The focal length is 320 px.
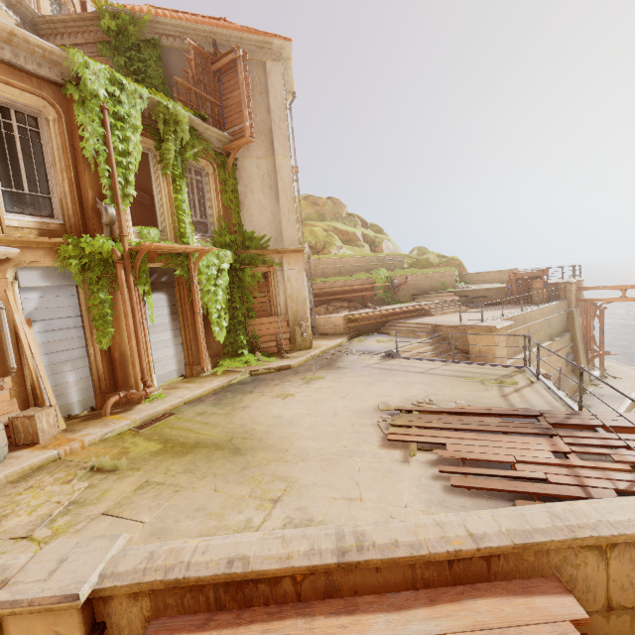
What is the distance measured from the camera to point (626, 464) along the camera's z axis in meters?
4.48

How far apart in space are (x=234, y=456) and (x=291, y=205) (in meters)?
11.0

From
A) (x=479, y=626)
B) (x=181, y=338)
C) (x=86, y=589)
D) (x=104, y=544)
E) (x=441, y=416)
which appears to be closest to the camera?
(x=479, y=626)

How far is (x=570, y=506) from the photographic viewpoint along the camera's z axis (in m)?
2.43

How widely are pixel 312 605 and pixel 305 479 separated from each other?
2993 mm

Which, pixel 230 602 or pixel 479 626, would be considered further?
pixel 230 602

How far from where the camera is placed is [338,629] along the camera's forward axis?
6.37 feet

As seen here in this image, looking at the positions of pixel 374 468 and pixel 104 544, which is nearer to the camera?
pixel 104 544

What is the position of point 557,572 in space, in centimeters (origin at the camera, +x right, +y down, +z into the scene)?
(171, 182, 226)

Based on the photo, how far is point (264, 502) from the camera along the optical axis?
4.57m

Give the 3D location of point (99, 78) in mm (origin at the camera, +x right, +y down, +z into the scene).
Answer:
(-5643, -6183, 8227)

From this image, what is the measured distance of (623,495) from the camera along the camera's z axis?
160 inches

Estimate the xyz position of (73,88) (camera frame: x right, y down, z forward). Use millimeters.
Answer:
(-6084, -5712, 7930)

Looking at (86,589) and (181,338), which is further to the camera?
(181,338)

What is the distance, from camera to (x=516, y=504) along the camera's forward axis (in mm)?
4035

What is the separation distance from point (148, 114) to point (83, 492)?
1051 cm

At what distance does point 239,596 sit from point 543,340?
2086cm

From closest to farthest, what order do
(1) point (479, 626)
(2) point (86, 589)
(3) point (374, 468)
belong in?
(1) point (479, 626) → (2) point (86, 589) → (3) point (374, 468)

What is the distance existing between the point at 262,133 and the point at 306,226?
16220 millimetres

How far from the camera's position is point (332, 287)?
2003cm

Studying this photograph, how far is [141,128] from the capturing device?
992cm

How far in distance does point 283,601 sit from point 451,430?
191 inches

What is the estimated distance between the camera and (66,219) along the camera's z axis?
823cm
